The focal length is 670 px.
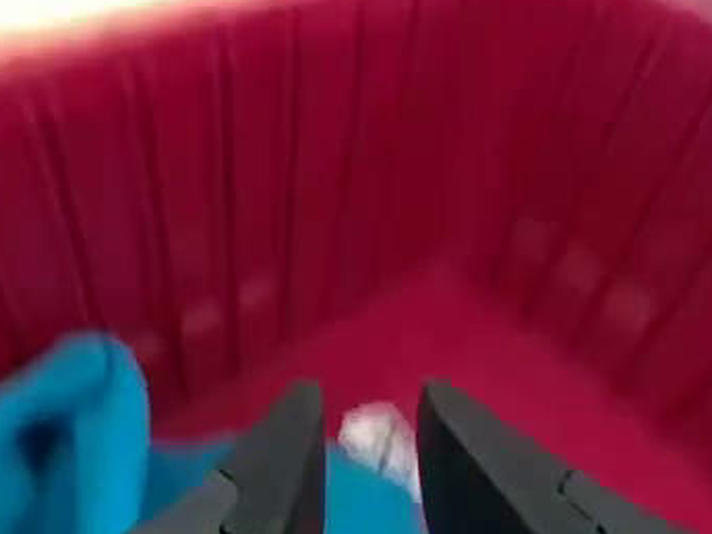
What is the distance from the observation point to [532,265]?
0.395 m

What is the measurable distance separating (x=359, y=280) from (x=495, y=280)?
8.7 centimetres

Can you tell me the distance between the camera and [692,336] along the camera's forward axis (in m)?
0.337

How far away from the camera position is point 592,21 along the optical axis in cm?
31.7

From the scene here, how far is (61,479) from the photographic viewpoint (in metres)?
0.225

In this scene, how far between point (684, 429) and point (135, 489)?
281 mm

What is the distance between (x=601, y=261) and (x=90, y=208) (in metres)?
0.256

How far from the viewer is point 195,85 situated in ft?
0.789

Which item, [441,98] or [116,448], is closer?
[116,448]

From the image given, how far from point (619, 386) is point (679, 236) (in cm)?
9.6

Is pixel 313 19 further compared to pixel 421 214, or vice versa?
pixel 421 214

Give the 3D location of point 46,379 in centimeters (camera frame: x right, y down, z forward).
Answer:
(-11.2, 4.1, 23.3)

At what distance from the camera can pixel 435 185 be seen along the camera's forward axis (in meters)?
0.392

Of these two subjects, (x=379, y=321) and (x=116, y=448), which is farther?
(x=379, y=321)

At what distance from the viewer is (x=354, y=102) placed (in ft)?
1.005

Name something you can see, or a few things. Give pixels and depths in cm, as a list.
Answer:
- teal cloth [44, 450]: 23.4 cm

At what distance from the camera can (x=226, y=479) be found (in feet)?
0.226

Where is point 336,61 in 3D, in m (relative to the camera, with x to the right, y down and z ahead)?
(-0.009, -0.085, 0.284)
